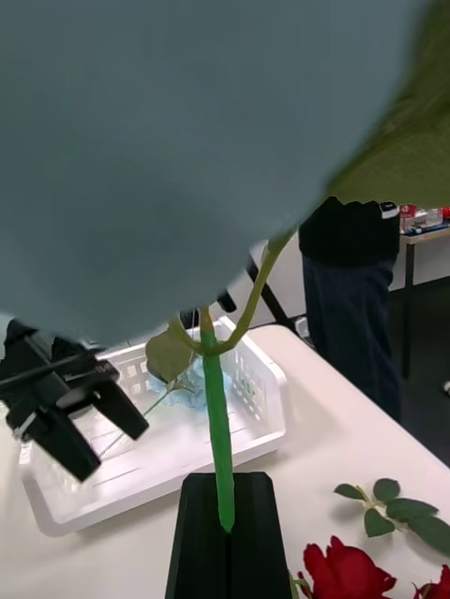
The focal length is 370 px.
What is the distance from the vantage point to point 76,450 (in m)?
0.299

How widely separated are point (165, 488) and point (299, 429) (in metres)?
0.232

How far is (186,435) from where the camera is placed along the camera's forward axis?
1.990 ft

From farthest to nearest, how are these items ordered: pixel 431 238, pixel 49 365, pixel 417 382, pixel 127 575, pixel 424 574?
pixel 417 382, pixel 431 238, pixel 127 575, pixel 424 574, pixel 49 365

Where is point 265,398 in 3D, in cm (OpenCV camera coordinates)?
(7.2, 15.5, 58.6)

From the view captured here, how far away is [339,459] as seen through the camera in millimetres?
529

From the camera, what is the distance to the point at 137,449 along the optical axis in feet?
1.947

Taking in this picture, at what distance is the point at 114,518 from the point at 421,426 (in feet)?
4.631

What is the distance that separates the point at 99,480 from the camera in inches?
21.46

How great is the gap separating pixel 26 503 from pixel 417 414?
5.034 ft

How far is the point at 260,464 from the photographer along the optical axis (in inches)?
21.29

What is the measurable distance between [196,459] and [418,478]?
12.09 inches

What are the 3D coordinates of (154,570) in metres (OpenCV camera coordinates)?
(-0.076, 0.313, 0.422)

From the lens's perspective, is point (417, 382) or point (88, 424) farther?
point (417, 382)

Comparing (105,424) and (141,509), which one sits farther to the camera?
(105,424)

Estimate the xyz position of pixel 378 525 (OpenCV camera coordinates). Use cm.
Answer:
(17.4, 24.8, 40.2)

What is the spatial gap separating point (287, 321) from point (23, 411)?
3.359 ft

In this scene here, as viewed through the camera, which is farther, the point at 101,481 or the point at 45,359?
the point at 101,481

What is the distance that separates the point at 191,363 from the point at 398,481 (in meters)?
0.347

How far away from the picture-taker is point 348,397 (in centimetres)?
64.8

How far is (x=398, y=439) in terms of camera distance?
546 mm

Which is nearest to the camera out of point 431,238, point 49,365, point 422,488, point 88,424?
point 49,365

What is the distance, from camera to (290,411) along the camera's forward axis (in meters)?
0.542
